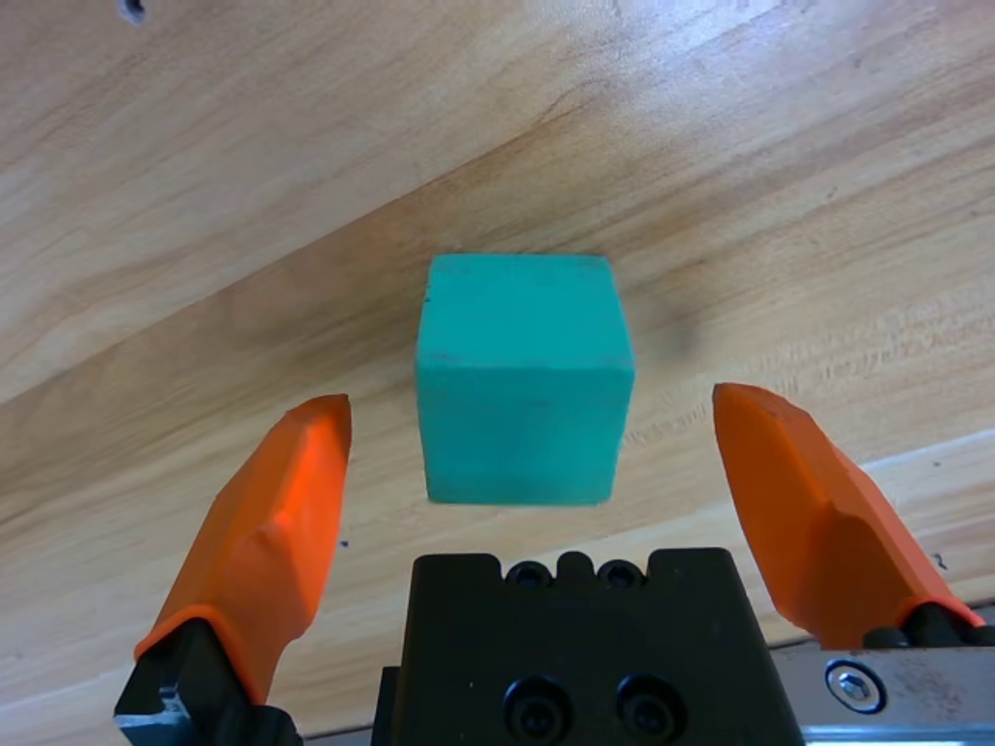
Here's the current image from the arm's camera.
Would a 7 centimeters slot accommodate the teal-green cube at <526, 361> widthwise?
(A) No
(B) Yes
(B) Yes
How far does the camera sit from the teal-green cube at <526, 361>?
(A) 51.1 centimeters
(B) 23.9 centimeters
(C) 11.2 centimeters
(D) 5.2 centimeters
(C) 11.2 centimeters
